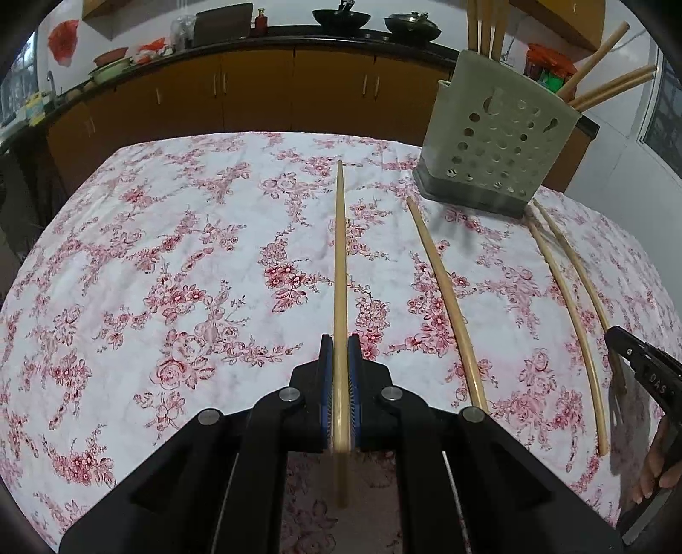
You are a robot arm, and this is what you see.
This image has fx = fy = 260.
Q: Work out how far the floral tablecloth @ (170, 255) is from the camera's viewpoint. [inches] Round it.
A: 6 inches
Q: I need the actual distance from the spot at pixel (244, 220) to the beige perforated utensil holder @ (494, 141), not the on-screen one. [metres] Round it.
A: 0.22 metres
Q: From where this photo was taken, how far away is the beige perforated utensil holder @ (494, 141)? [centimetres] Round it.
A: 18 centimetres
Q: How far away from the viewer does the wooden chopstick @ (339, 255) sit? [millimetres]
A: 169 millimetres
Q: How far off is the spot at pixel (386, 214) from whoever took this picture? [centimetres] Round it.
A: 21 centimetres
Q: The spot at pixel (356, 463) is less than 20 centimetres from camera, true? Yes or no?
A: yes
